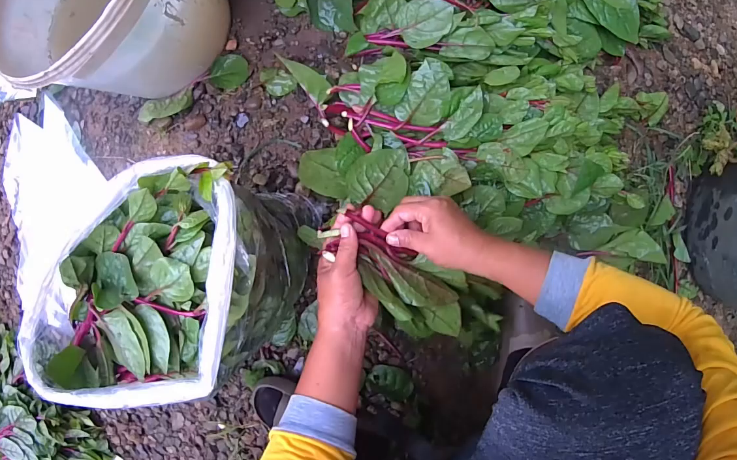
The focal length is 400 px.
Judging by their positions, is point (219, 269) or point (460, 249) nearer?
point (219, 269)

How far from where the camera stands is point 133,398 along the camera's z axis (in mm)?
337

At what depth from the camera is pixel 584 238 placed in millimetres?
564

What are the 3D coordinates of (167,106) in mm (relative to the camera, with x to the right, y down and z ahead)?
(-323, -205, 572)

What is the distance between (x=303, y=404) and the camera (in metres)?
0.363

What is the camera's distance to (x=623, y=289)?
306mm

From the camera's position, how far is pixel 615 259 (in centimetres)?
55.7

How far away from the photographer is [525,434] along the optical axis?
20.9cm

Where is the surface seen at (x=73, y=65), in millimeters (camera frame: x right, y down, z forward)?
(-311, -182, 317)

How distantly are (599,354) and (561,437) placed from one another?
55 mm

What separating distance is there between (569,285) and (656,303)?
91 mm

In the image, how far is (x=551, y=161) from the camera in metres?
0.509

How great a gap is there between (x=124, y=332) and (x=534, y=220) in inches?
21.69

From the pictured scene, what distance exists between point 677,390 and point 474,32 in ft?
1.683

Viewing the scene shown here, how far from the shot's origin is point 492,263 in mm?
396

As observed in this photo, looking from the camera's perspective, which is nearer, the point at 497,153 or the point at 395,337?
the point at 497,153

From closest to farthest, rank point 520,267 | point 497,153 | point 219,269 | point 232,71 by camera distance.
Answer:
1. point 219,269
2. point 520,267
3. point 497,153
4. point 232,71

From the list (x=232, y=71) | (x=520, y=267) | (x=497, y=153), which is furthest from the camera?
(x=232, y=71)

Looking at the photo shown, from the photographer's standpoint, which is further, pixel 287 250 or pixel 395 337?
pixel 395 337

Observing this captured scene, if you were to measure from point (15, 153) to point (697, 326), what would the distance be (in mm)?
1123

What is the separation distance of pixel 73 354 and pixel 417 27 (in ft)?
2.123

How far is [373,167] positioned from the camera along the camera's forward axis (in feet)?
1.631

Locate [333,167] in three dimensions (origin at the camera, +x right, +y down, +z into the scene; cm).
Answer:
(-4.7, -8.5, 54.2)
